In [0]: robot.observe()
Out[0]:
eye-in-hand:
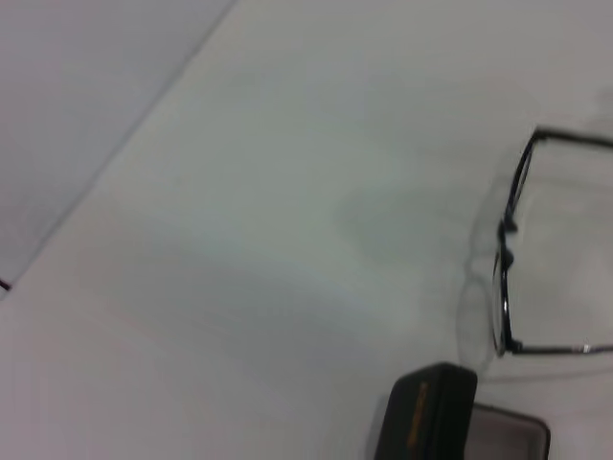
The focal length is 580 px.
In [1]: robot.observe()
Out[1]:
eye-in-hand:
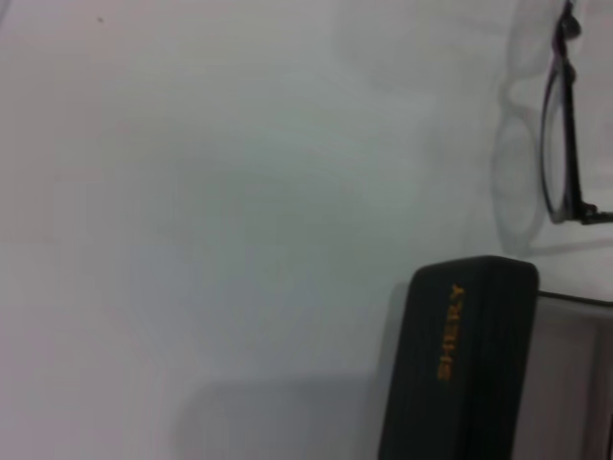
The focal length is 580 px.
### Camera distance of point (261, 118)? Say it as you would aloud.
Twenty-six centimetres.

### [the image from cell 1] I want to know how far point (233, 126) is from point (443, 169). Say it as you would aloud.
Nine centimetres.

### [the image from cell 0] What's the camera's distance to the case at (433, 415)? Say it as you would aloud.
Twenty-five centimetres.

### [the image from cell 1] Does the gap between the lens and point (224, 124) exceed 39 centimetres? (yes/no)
No.

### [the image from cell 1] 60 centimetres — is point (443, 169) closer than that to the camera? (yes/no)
Yes.

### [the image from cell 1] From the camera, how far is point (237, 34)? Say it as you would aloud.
Twenty-seven centimetres.

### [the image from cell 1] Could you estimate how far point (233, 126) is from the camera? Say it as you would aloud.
Twenty-six centimetres.

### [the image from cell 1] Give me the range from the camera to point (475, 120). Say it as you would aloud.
Twenty-four centimetres.

